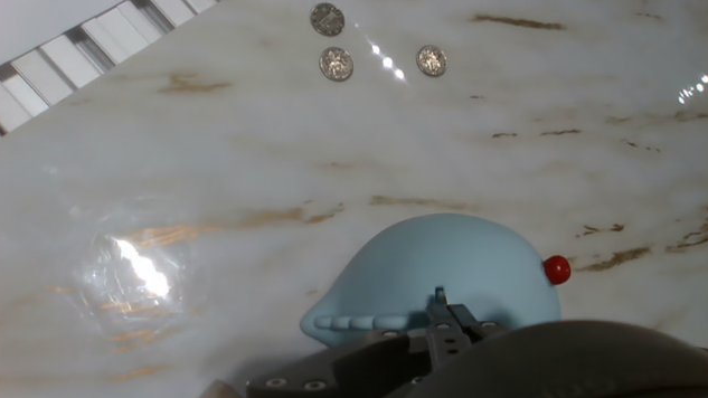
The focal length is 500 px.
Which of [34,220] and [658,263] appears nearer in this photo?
[34,220]

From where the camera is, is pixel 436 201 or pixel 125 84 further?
pixel 436 201

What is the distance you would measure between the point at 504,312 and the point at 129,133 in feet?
0.77

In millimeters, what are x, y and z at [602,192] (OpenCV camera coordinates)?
(199, -5, 404)

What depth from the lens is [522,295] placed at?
0.783 feet

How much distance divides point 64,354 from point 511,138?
1.072 feet

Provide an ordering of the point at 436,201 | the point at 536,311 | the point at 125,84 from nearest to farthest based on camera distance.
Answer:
the point at 536,311
the point at 125,84
the point at 436,201

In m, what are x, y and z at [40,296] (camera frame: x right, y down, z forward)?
(-0.168, 0.053, 0.274)

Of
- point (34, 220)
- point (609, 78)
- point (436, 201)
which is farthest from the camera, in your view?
point (609, 78)

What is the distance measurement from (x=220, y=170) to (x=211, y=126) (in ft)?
0.10

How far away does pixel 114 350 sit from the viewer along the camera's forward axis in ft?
0.92

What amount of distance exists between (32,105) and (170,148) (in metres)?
0.08

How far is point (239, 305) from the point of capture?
0.996 feet

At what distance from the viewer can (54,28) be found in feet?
1.01

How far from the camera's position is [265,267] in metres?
0.31

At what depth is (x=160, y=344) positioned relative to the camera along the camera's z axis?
0.940 ft

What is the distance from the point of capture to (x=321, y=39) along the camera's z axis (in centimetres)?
35.9

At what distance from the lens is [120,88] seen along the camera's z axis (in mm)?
311

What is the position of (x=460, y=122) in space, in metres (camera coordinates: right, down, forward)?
(0.080, -0.057, 0.379)

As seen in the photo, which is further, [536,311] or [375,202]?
[375,202]

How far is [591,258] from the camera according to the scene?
15.22 inches

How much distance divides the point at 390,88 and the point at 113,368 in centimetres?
25.0
